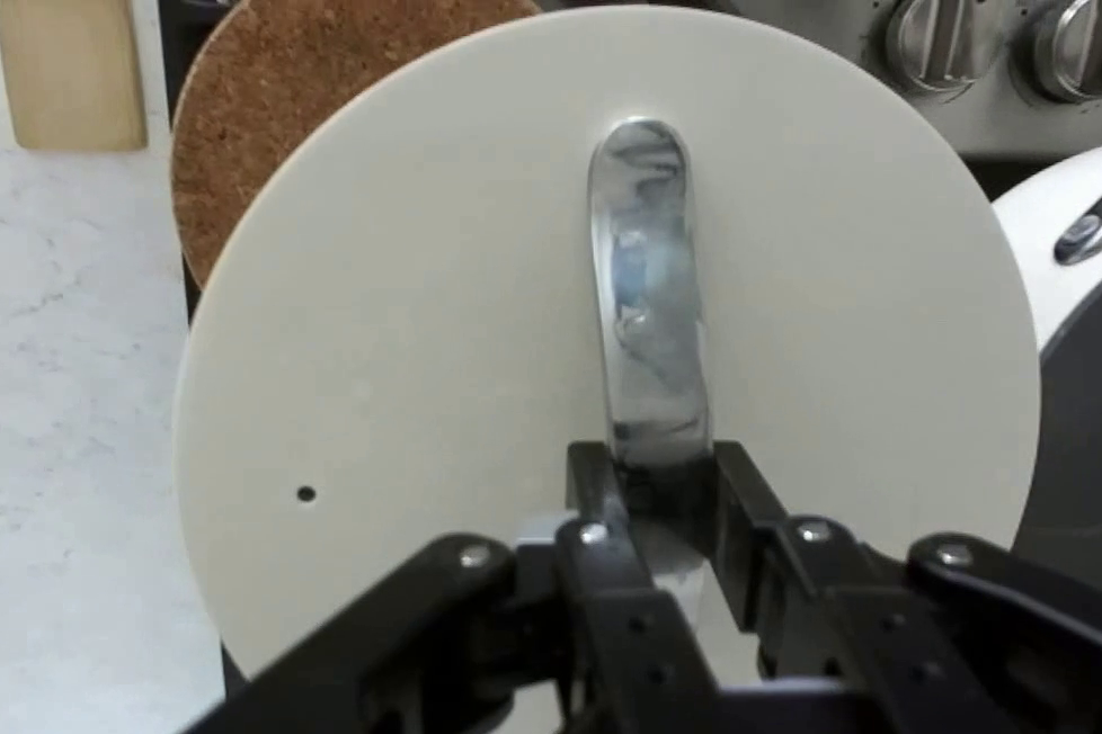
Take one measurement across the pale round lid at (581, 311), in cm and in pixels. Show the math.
Actual span ≈ 17.4 cm
Endpoints: (181, 378), (1004, 241)
Apparent span = sqrt((1004 - 181)^2 + (378 - 241)^2) = 834 px
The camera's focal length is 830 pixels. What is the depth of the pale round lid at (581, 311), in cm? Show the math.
Depth = focal length * actual span / apparent span = 830 * 17.4 / 834 = 17.3 cm
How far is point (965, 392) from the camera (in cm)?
18.1
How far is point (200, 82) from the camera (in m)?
0.32
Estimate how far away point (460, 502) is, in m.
0.18
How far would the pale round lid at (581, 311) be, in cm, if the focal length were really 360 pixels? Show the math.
Depth = focal length * actual span / apparent span = 360 * 17.4 / 834 = 7.5 cm
